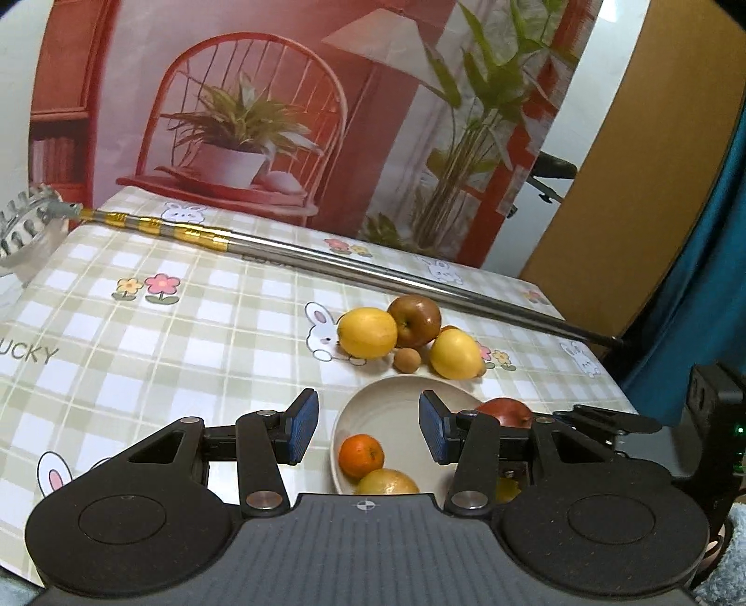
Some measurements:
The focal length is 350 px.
### How far is the red apple at column 508, row 411 from me, looking through this camera? Answer in a sentence.
The estimated depth of the red apple at column 508, row 411 from the camera is 23.0 cm.

### What distance is there between the plate at column 382, row 411 and the big yellow fruit at column 366, row 331? Answer in a sentence.
The distance from the plate at column 382, row 411 to the big yellow fruit at column 366, row 331 is 8.0 cm.

### Between the plate at column 382, row 411 and the brown apple at column 415, row 314, what's closest to the camera? Answer in a sentence.
Comparing the plate at column 382, row 411 and the brown apple at column 415, row 314, the smaller distance from the camera belongs to the plate.

### What's the minimum gripper opening that fits around the big yellow fruit at column 366, row 331? Answer in a sentence.
A gripper closing on the big yellow fruit at column 366, row 331 needs an opening of about 6.1 cm.

